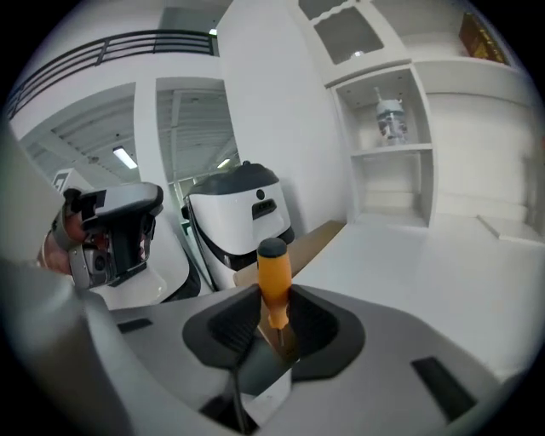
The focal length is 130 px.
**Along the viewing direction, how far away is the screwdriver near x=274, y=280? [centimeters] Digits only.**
9.7

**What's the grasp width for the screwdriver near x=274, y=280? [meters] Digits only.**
0.022

